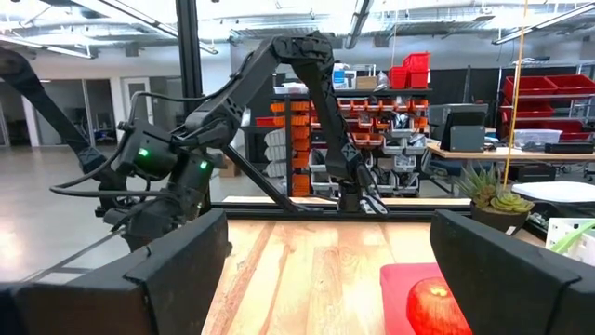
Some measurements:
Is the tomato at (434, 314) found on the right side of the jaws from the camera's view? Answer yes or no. Yes
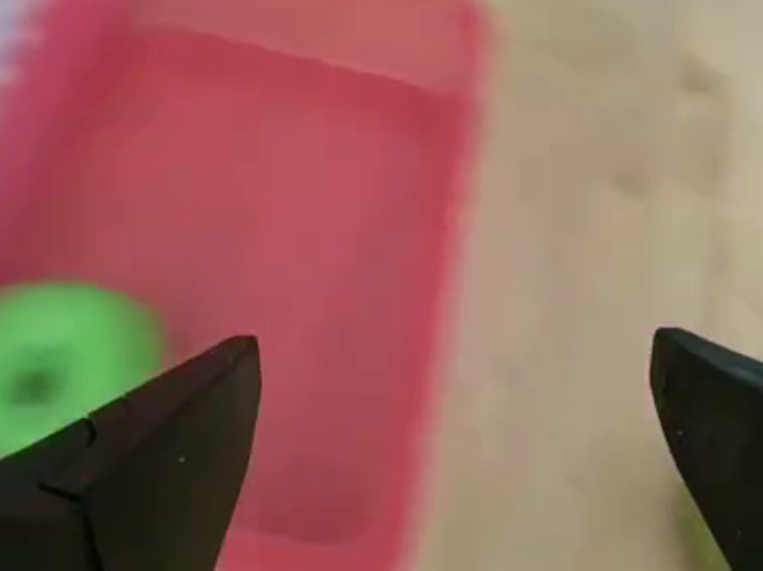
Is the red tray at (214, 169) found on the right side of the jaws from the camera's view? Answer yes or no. No
